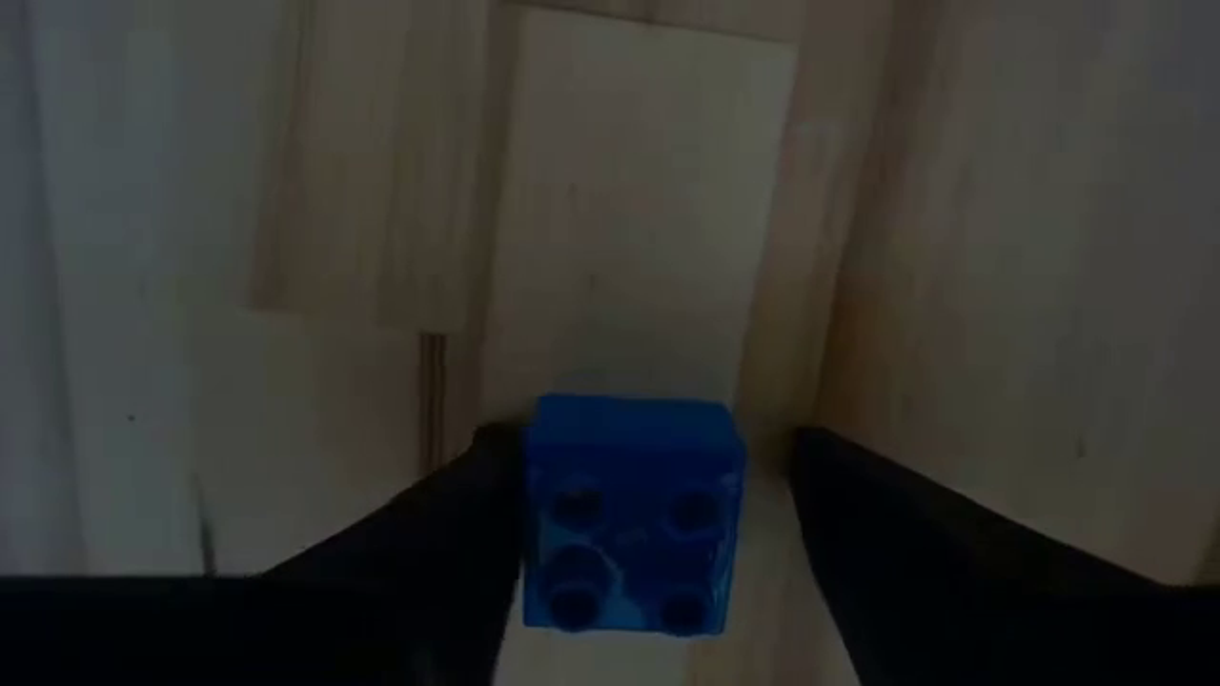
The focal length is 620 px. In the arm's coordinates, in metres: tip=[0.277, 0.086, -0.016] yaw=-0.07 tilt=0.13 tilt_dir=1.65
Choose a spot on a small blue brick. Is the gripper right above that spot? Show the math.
Small blue brick: at (633, 513)
Where the gripper would land: (671, 455)
Gap right in the picture ≈ -0.006 m
Gap up in the picture ≈ 0.004 m
Picture right, in the arm's axes = (cos(yaw), sin(yaw)) = (cos(-0.07), sin(-0.07)) = (0.998, -0.070)
Picture up, in the arm's axes = (-sin(yaw), cos(yaw)) = (0.070, 0.998)
Move = gap right × picture right + gap up × picture up = -0.006 × (0.998, -0.070) + 0.004 × (0.070, 0.998) = (-0.006, 0.004) m
Goal = tip + move = (0.277, 0.086) + (-0.006, 0.004) = (0.271, 0.090) m
Length of the move = √((-0.006)² + 0.004²) = 0.007 m
Lined up (within 0.02 m)? 0.007 < 0.02, so yes
